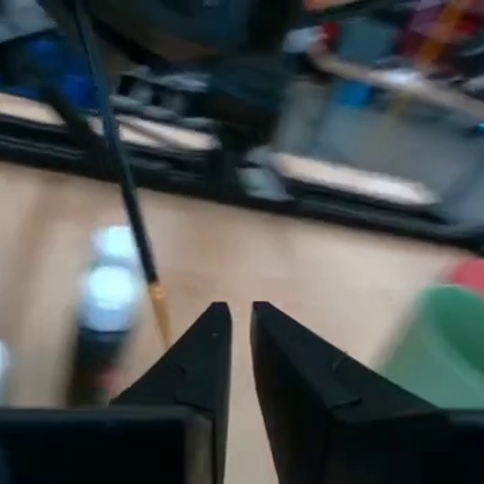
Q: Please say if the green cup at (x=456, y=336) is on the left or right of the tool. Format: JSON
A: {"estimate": "right"}
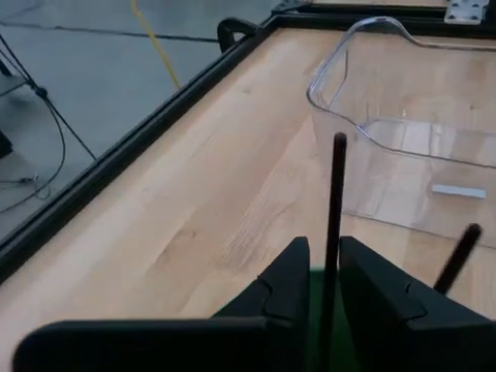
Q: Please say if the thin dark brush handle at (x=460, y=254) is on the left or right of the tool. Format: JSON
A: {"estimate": "right"}
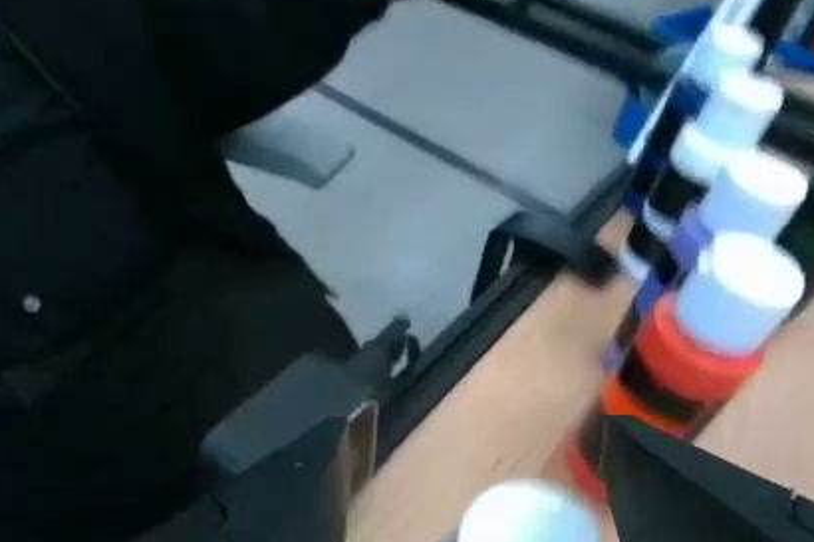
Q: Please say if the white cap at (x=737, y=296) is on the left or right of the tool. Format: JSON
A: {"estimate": "right"}
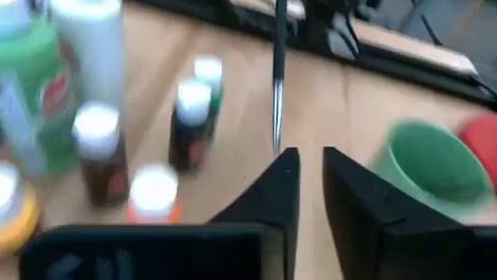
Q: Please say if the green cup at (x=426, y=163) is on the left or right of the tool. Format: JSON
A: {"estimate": "right"}
